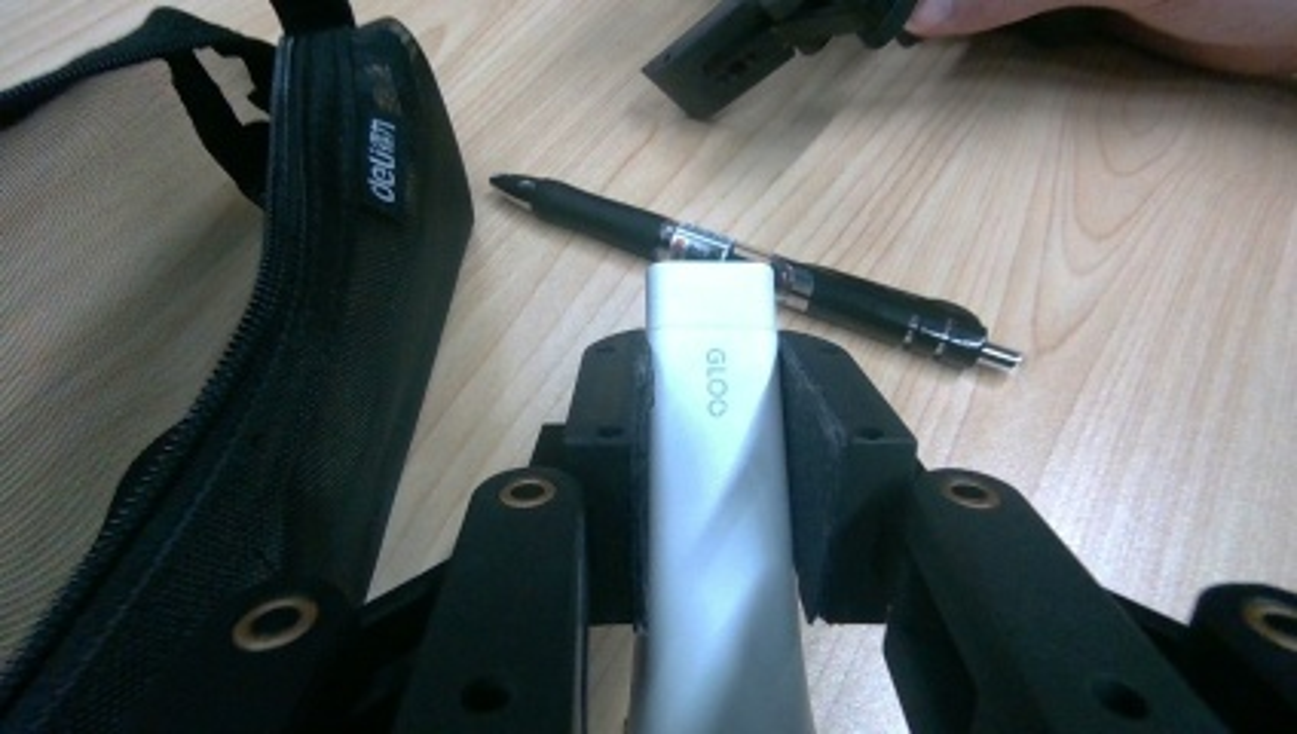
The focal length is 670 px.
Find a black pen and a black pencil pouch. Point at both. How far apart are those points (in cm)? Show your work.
Black pen: at (934, 328), depth ≈ 16.2 cm
Black pencil pouch: at (237, 209), depth ≈ 19.6 cm
Difference across the image ≈ 19.6 cm
Depth difference = 19.6 − 16.2 = 3.4 cm
Distance = √(difference across the image² + depth difference²) = √(19.6² + 3.4²) = 19.9 cm
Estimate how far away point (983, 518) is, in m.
0.07
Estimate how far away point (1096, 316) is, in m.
0.17
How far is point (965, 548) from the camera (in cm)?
6.3
